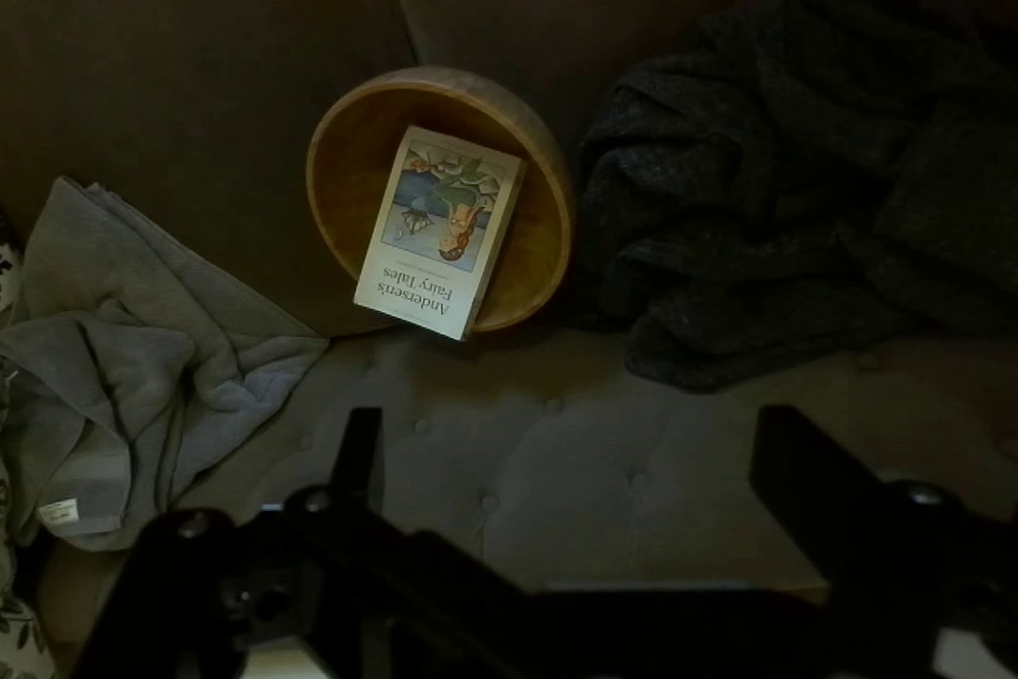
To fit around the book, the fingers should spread 0.132 m.
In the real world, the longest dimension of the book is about 0.191 m.
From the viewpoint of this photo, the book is 0.709 m away.
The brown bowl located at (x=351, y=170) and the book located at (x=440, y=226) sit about 0.113 m from each other.
